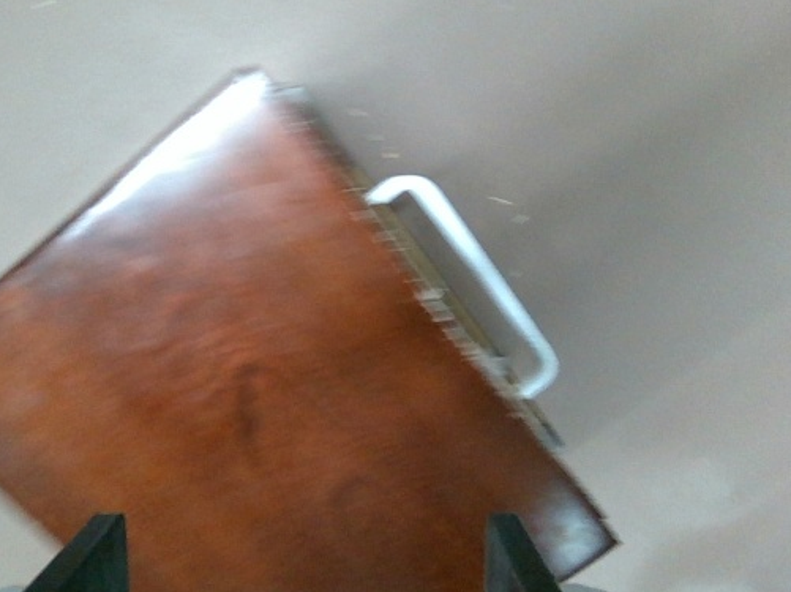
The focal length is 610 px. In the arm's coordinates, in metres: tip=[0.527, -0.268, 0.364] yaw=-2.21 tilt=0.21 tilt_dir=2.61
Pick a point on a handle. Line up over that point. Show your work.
Handle: at (433, 202)
Where the gripper would land: (318, 326)
Offset right in the picture ~ 0.072 m
Offset up in the picture ~ 0.051 m
Picture right, in the arm's axes = (cos(yaw), sin(yaw)) = (cos(-2.21), sin(-2.21)) = (-0.597, -0.803)
Picture up, in the arm's axes = (-sin(yaw), cos(yaw)) = (0.803, -0.597)
Move = offset right * picture right + offset up * picture up = 0.072 * (-0.597, -0.803) + 0.051 * (0.803, -0.597) = (-0.002, -0.088) m
Goal = tip + move = (0.527, -0.268) + (-0.002, -0.088) = (0.525, -0.356) m
Length of the move = sqrt((-0.002)**2 + (-0.088)**2) = 0.088 m
Lined up to begin with (within 0.02 m)? 0.088 >= 0.02, so no
